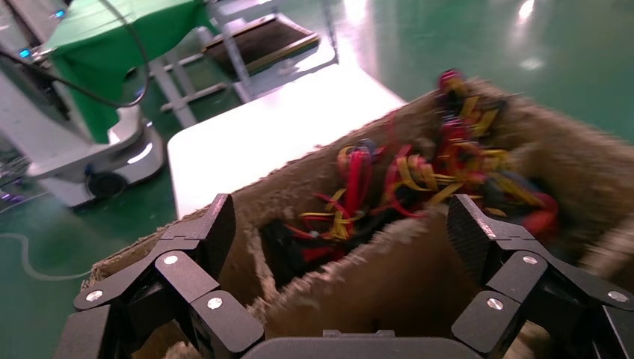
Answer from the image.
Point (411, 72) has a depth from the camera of 2.24 meters.
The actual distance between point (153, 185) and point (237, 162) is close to 1.31 meters.
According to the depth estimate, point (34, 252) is 1.69 meters from the camera.
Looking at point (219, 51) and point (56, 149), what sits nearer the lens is point (56, 149).
